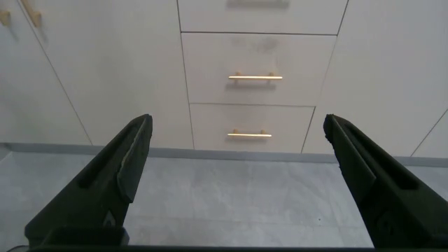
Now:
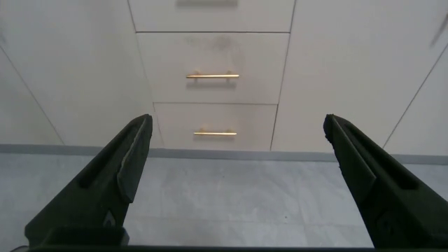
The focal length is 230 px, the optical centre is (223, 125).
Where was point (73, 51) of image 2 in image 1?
[116, 50]
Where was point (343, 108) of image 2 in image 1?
[380, 111]
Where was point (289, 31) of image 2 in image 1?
[336, 34]
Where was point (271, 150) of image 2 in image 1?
[303, 152]
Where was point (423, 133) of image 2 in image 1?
out of view
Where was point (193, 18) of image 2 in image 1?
[242, 19]
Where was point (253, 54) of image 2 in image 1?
[298, 56]
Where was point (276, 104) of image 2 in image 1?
[313, 106]
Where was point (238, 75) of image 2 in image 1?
[281, 77]
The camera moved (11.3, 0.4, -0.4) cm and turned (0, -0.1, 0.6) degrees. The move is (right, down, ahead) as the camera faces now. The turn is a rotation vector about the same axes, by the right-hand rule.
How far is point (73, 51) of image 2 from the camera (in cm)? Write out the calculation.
Match in image 1: (116, 50)
Lens distortion: small
Without the rotation = (116, 50) rotated by (0, 0.1, -0.6) degrees = (116, 51)
Disparity in x = 116 − 73 = 43 px
Pixels from centre = 116 − 223 = -107 px
Depth = (focal length × move right − pixels from centre × move ahead) / disparity = (230 × 11.3 − (-107) × (-0.4)) / 43 = (2599 − 42.8) / 43 = 2556.2 / 43 = 59.4 cm
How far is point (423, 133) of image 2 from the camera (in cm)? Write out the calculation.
Match in image 1: out of view, so can't triangulate
Depth by eye ≈ 76.7 cm
